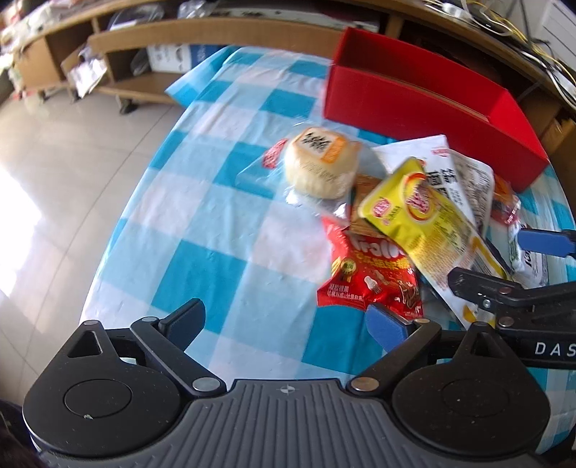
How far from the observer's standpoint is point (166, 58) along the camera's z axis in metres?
0.532

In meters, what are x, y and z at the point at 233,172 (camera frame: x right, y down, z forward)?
(-0.047, -0.062, 0.229)

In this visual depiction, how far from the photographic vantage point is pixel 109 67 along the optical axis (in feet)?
1.695

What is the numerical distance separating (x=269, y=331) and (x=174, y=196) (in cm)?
13.7

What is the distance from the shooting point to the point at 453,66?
0.291 metres

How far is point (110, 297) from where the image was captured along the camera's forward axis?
0.172m

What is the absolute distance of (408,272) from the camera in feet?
0.583

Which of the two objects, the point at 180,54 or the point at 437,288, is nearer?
the point at 437,288

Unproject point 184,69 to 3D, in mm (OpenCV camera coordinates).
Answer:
(-266, -445, 552)

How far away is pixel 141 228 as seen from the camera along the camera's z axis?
200 mm

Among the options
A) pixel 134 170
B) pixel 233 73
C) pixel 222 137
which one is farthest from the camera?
pixel 134 170

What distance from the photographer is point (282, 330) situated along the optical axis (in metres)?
0.174

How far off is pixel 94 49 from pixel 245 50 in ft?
1.542

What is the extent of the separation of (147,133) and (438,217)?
0.731 meters

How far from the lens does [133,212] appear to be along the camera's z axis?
0.206 metres

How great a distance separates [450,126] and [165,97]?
58.1 cm

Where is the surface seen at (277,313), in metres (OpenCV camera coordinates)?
(-0.007, 0.048, 0.179)

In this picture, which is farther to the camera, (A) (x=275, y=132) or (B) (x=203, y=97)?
(B) (x=203, y=97)

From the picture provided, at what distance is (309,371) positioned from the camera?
6.40 inches

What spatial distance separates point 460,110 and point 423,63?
0.181 metres

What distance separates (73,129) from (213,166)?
90.2 centimetres

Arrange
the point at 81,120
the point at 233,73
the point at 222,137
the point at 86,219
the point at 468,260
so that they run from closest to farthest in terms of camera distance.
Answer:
the point at 468,260
the point at 222,137
the point at 233,73
the point at 86,219
the point at 81,120
